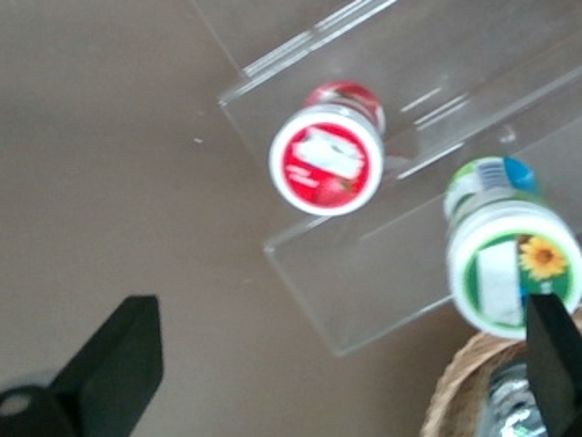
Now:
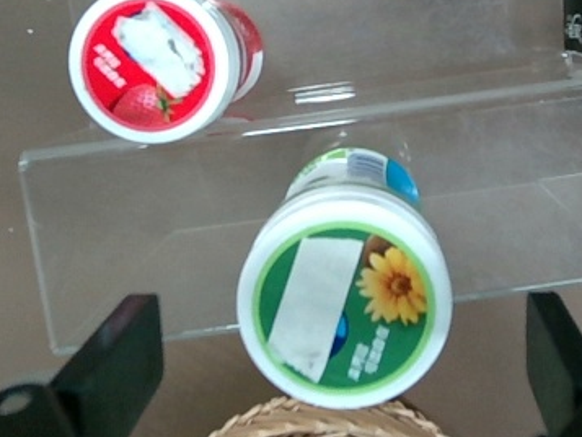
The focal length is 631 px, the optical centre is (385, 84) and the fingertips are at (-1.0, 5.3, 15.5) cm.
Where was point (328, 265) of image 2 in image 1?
[498, 261]
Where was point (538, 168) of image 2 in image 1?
out of view
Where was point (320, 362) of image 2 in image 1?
[515, 315]
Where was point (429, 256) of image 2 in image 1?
[556, 231]
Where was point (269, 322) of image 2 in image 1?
[478, 303]
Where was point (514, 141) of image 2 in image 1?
out of view
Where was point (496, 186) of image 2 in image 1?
out of view
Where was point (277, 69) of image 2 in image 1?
[395, 111]
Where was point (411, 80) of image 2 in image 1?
[494, 79]
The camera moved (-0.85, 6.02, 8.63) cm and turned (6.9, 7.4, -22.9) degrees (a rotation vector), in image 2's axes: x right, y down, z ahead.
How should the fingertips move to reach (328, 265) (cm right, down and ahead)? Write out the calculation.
Same point in image 1: (498, 261)
Lens distortion: small
Without the rotation = (498, 261) rotated by (-6.9, -7.4, 22.9) degrees = (325, 358)
Shift in y = 358 − 265 = 93 px
Pixels from centre = 358 − 84 = 274 px
Depth = (focal length × move down − pixels from centre × move ahead) ÷ shift = (631 × 6.02 − 274 × 8.63) ÷ 93 = (3798.62 − 2364.62) ÷ 93 = 1434 ÷ 93 = 15.4 cm
Right of the camera = (x − centre x) × depth ÷ focal length = (328 − 385) × 15.4 ÷ 631 = -1.4 cm
Down from the camera = (y − centre y) × depth ÷ focal length = (265 − 84) × 15.4 ÷ 631 = 4.4 cm
From the fingertips = (right, down, depth) − fingertips = (-1.4, 4.4, 15.4) − (-1.0, 5.3, 15.5) = (-0.4, -0.9, -0.1) cm
If I closed now, would that point be between the fingertips? yes
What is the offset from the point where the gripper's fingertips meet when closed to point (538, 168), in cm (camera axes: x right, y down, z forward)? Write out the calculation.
Same point in image 1: out of view, so can't triangulate
Estimated depth ≈ 24.1 cm
Right of the camera = (x − centre x) × depth ÷ focal length = (538 − 385) × 24.1 ÷ 631 = 5.8 cm
Down from the camera = (y − centre y) × depth ÷ focal length = (168 − 84) × 24.1 ÷ 631 = 3.2 cm
From the fingertips = (right, down, depth) − fingertips = (5.8, 3.2, 24.1) − (-1.0, 5.3, 15.5) = (6.8, -2.1, 8.6) cm
If I closed now, would that point be between the fingertips? no
